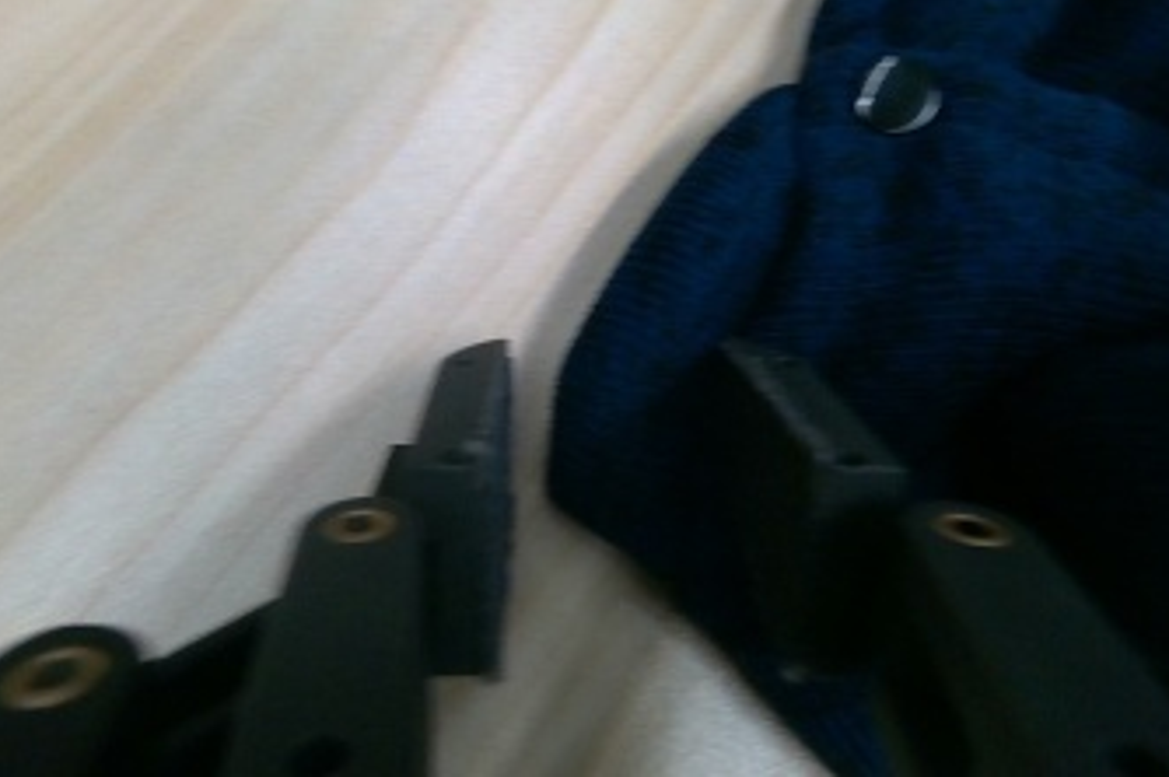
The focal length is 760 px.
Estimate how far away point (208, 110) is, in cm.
12.3
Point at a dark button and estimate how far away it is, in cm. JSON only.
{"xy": [897, 103], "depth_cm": 10.9}
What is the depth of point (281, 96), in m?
0.125
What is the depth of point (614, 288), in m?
0.099
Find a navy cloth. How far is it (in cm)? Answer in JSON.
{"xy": [1016, 264], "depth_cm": 9.7}
